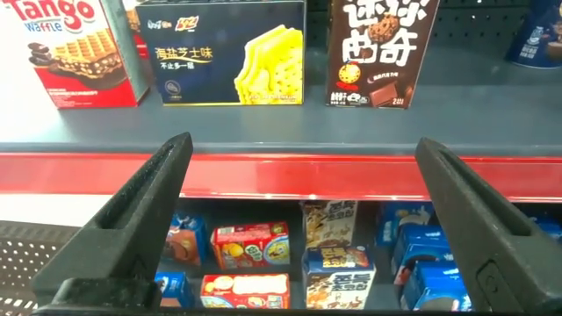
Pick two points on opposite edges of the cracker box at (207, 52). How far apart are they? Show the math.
True span: about 16.1 cm
Edges: (149, 52), (305, 52)
Span in pixels = 305 - 149 = 156 px
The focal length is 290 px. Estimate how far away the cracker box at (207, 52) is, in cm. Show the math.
Depth = focal length * true span / span in pixels = 290 * 16.1 / 156 = 29.9 cm
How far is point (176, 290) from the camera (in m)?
0.503
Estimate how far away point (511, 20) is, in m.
0.461
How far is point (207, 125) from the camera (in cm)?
30.3
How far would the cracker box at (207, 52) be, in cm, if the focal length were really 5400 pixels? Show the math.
Depth = focal length * true span / span in pixels = 5400 * 16.1 / 156 = 557.3 cm
